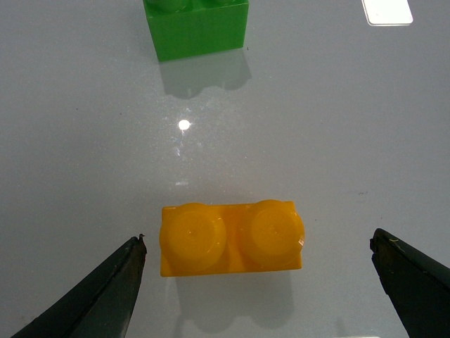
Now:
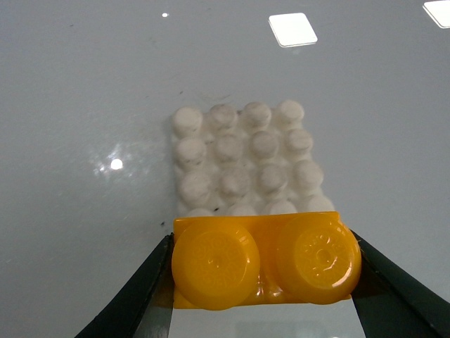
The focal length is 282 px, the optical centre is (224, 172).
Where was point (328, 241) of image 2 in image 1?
moved
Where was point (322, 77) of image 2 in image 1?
out of view
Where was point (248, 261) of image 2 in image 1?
moved
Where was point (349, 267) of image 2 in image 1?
moved
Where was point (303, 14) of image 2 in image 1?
out of view
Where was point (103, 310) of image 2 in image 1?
on the gripper
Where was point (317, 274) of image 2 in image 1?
moved
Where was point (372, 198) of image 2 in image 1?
out of view
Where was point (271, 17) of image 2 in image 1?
out of view
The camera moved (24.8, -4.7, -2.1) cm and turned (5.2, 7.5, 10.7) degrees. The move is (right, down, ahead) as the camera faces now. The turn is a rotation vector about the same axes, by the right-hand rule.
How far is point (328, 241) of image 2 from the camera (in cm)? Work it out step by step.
Same point in image 1: it moved, so can't triangulate
Estimated depth ≈ 8.1 cm
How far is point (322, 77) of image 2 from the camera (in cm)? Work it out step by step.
Same point in image 1: out of view, so can't triangulate
Estimated depth ≈ 32.6 cm
